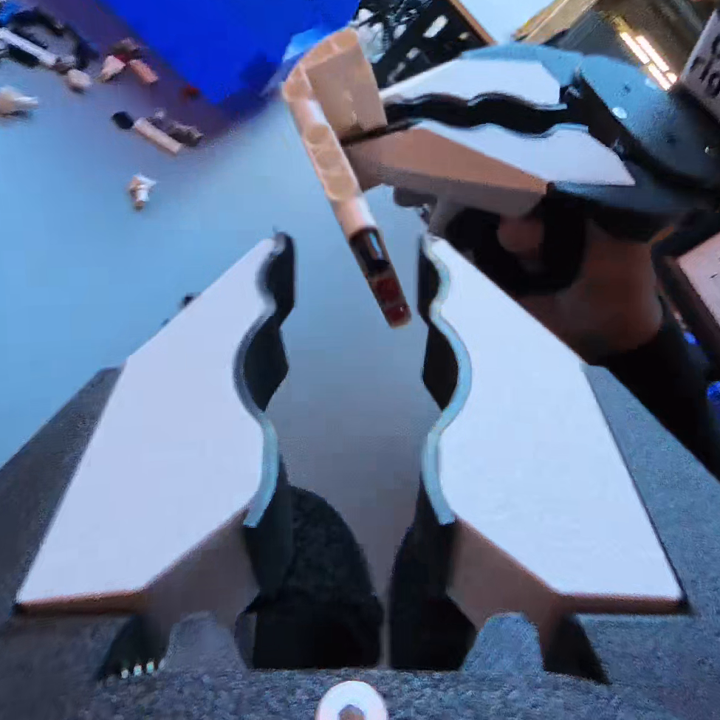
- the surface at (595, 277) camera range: 9.9 inches
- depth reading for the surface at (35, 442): 3.3 inches
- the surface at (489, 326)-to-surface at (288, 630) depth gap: 3.6 inches
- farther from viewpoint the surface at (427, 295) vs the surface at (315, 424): the surface at (315, 424)
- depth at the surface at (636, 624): 2.5 inches
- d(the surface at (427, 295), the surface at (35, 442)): 3.0 inches
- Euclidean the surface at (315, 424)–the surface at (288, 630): 3.7 inches
